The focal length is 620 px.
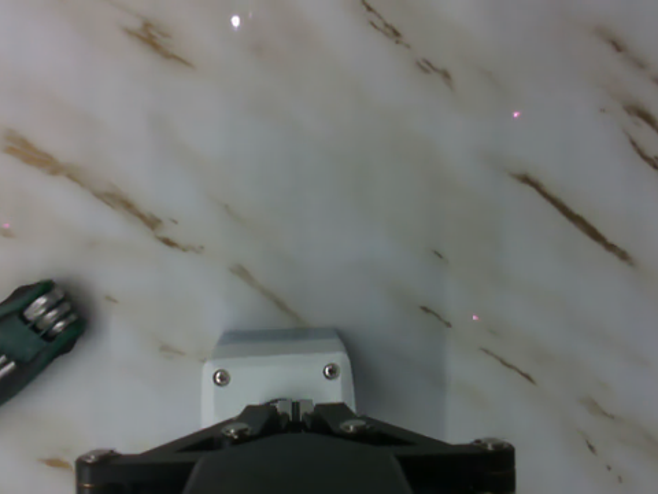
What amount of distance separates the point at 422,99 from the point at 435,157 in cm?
3.4

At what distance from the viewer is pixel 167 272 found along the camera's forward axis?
34.8 centimetres

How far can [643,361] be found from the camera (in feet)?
1.217

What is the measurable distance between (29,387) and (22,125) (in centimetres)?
14.7

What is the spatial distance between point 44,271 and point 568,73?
318 mm

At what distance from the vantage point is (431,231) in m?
0.359

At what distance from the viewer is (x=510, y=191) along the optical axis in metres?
0.361

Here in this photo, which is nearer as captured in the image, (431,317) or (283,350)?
(283,350)

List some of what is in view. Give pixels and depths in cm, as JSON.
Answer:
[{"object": "light grey housing", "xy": [274, 369], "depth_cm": 28.5}]

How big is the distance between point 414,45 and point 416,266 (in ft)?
0.413

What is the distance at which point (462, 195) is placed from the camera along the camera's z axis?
1.179ft

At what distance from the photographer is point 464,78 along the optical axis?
0.357 m

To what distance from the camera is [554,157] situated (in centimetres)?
36.2

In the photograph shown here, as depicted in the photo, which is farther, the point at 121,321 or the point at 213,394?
the point at 121,321

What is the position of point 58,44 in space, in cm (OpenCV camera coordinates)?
(-15.0, -11.2, 33.9)

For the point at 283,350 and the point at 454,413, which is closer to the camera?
the point at 283,350

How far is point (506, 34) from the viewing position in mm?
358

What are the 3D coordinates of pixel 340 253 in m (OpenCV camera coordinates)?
(0.007, 0.004, 0.355)
